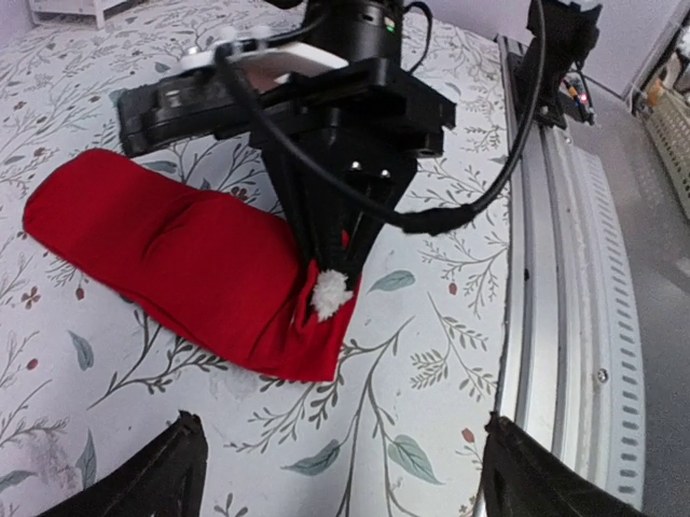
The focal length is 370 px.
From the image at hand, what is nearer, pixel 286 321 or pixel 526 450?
pixel 526 450

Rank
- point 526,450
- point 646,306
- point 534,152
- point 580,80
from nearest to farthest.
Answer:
1. point 526,450
2. point 646,306
3. point 534,152
4. point 580,80

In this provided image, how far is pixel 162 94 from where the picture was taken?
0.105 meters

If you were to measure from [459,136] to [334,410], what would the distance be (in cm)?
26.0

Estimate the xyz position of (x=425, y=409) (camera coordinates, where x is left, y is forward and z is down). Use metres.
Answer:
(-0.042, 0.170, 0.079)

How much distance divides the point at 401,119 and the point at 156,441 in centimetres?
14.6

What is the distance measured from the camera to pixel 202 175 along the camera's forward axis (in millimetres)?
234

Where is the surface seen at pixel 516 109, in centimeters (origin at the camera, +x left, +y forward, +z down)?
(-20.5, 37.5, -16.9)

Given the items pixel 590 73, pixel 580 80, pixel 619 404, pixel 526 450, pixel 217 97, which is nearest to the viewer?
pixel 526 450

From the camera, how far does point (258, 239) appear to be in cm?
20.0

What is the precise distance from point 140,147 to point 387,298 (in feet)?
0.483

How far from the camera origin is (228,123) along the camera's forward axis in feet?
0.409

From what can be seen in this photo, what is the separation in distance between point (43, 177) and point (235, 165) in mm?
155

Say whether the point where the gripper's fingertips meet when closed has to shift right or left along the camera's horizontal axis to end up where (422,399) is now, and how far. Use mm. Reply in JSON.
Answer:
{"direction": "right", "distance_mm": 40}

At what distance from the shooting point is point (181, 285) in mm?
177

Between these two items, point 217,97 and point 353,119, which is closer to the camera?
point 217,97

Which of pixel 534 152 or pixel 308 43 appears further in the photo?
pixel 534 152

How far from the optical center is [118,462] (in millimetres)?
129

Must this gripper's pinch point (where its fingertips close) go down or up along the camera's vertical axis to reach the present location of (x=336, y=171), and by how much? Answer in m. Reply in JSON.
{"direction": "up", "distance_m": 0.087}

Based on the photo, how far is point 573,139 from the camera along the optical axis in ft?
1.189

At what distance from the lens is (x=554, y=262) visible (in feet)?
0.798

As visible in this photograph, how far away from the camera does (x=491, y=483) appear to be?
8.4cm

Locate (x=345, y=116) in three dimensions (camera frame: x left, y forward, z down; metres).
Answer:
(-0.002, 0.151, -0.059)

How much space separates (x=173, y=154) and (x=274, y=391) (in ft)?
0.597

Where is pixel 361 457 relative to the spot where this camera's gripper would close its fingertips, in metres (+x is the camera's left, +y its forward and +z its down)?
(-0.009, 0.059, 0.043)

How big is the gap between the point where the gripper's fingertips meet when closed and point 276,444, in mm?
73
